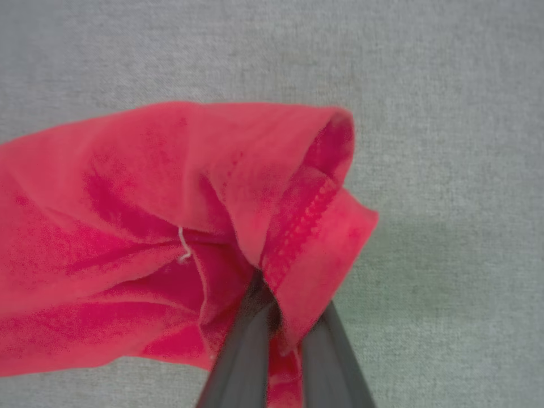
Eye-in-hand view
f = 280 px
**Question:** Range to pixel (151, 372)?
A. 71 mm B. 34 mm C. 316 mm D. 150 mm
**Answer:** D.

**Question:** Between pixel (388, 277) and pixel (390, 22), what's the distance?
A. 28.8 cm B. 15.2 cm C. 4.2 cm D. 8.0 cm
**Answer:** B.

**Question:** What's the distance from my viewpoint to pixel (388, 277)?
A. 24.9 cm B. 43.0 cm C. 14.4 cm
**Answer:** C.

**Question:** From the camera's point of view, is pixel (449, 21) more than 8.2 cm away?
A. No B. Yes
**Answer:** B.

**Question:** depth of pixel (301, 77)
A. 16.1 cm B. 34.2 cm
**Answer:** A.

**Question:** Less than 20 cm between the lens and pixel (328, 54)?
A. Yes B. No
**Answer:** A.

